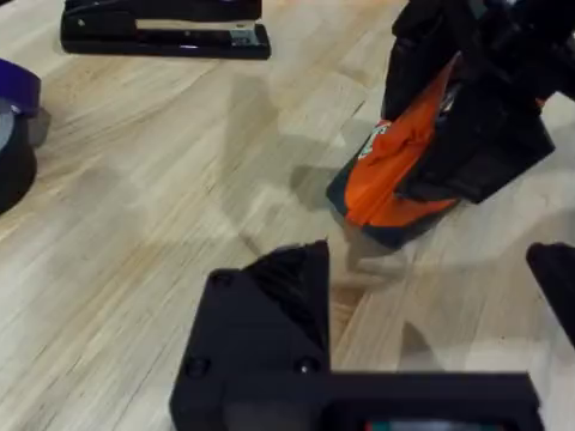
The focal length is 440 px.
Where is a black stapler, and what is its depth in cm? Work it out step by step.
Pixel: (210, 29)
Opposite edges: (61, 29), (265, 29)
Size in the image = 265 − 61 = 204 px
True size ≈ 18.0 cm
Distance from the camera = focal length × true size / size in the image = 440 × 18.0 / 204 = 38.8 cm
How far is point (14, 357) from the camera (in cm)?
25.7
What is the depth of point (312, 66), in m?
0.45
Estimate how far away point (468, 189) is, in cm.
25.3
